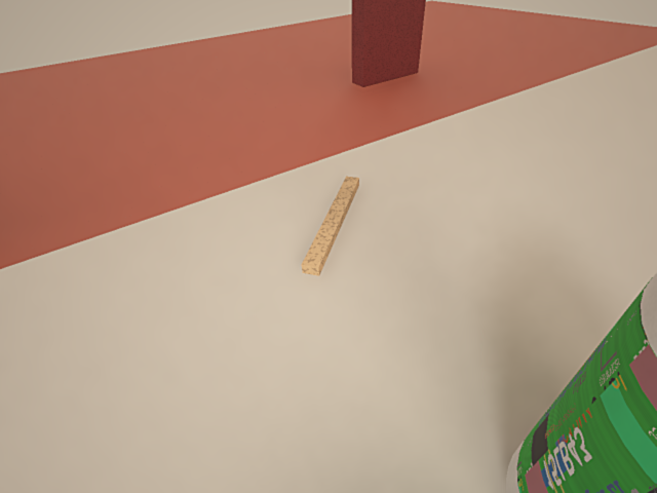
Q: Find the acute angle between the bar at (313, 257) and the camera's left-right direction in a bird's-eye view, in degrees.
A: 73
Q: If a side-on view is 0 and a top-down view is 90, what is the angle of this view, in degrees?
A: 41
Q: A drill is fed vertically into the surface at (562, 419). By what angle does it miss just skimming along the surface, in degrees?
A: 0
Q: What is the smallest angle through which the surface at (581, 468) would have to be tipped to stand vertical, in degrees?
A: 0
